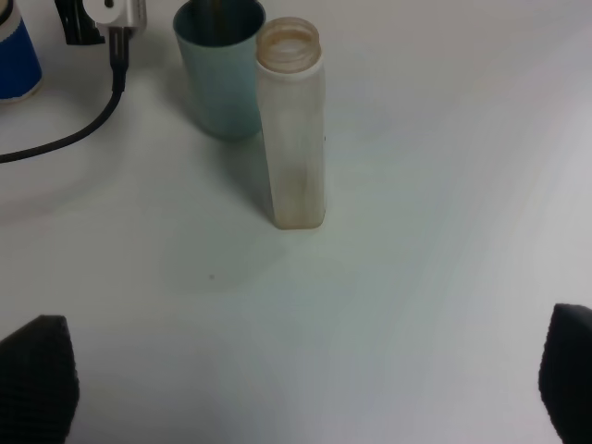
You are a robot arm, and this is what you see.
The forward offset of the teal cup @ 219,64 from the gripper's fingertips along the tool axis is 32 centimeters.
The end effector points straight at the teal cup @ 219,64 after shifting 5 centimeters left and 2 centimeters up.
